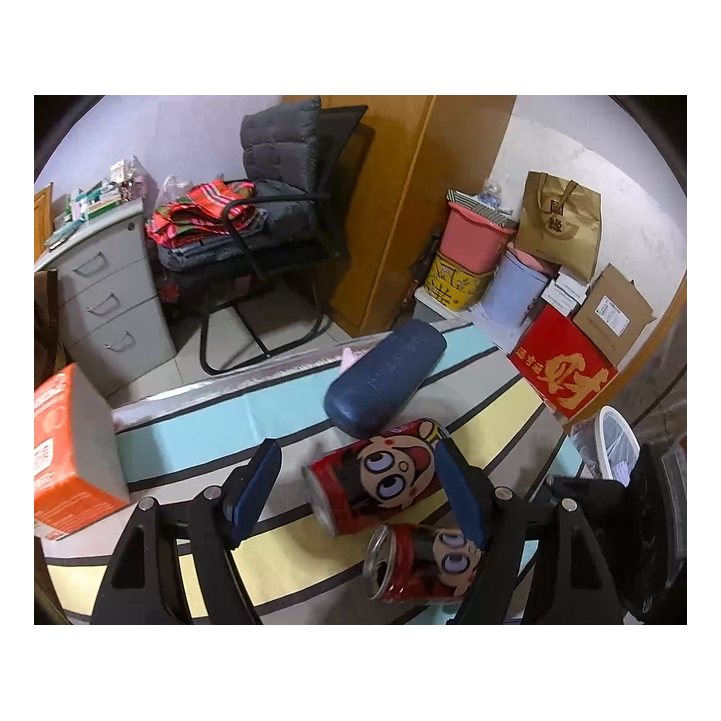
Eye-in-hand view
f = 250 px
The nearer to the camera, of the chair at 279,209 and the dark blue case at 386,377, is the dark blue case.
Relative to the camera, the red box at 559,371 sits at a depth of 71 cm.
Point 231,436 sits 16 cm from the camera.
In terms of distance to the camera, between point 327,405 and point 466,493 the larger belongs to point 327,405.
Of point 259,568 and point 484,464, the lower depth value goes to point 259,568.
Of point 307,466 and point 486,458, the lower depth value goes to point 307,466.
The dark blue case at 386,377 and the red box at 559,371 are 91 cm apart.
